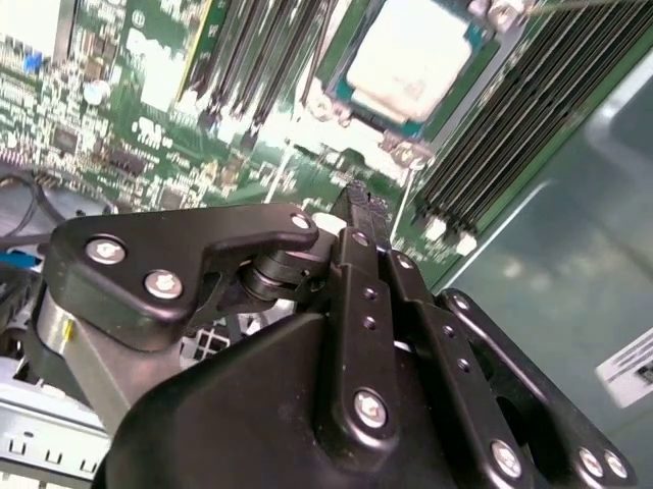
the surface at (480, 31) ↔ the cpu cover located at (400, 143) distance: 2 in.
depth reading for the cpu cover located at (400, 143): 8 in.
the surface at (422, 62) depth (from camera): 7 in.
